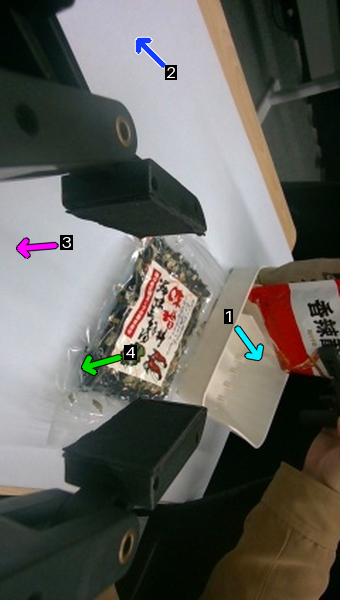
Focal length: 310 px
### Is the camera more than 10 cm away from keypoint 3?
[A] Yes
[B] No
A

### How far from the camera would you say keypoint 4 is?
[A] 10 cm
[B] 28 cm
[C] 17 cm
B

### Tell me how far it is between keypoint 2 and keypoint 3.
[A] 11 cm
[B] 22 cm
B

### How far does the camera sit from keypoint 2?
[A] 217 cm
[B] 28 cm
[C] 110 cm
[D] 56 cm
B

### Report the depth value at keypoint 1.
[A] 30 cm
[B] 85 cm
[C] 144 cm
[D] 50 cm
D

